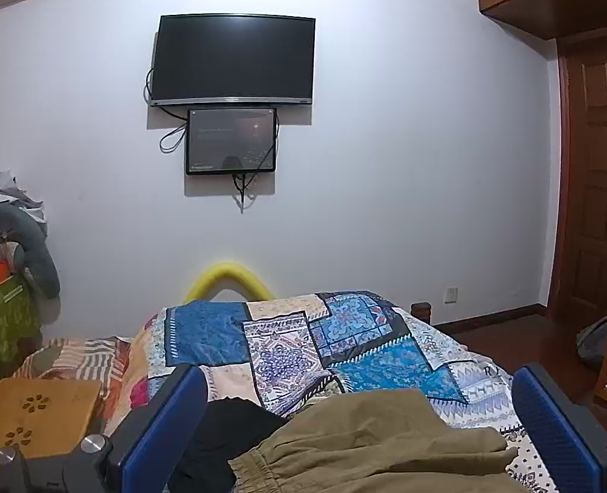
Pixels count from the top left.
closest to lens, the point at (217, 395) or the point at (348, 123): point at (217, 395)
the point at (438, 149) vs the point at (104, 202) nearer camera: point at (104, 202)
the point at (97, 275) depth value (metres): 1.5
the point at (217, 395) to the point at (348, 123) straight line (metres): 1.4
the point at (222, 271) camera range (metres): 1.6
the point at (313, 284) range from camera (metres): 1.8
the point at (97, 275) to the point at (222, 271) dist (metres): 0.6
